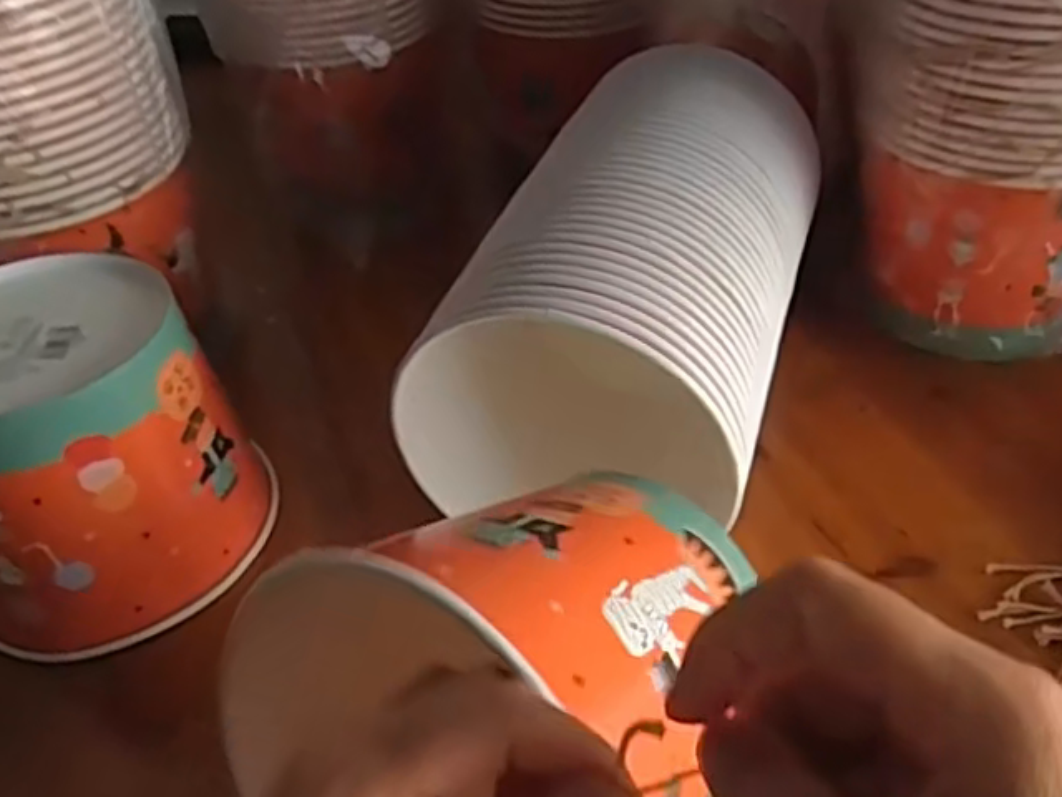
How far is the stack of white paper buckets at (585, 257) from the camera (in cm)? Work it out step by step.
Opposite edges: (722, 48), (722, 524)
Physical size ~ 25.5 cm
Size in pixels = 524 - 48 = 476 px
Focal length ~ 960 px
Distance from the camera = focal length * physical size / size in pixels = 960 * 25.5 / 476 = 51.4 cm
